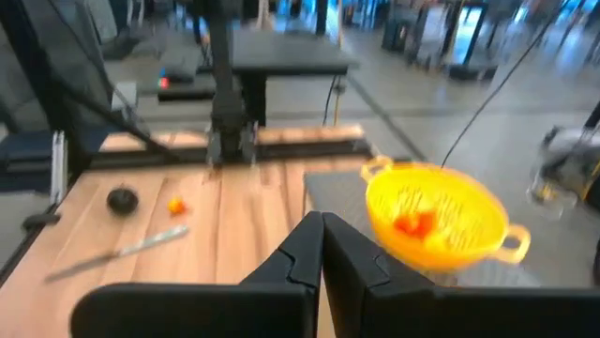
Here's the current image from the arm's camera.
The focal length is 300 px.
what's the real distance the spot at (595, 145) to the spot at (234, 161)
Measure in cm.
Approximately 295 centimetres
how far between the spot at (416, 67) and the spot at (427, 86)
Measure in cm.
Approximately 89 centimetres
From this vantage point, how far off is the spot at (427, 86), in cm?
Approximately 391 centimetres
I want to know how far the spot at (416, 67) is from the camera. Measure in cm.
Approximately 463 centimetres
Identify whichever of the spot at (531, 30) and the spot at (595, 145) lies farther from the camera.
The spot at (531, 30)
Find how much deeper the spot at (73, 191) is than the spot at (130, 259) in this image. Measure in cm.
Approximately 15 centimetres
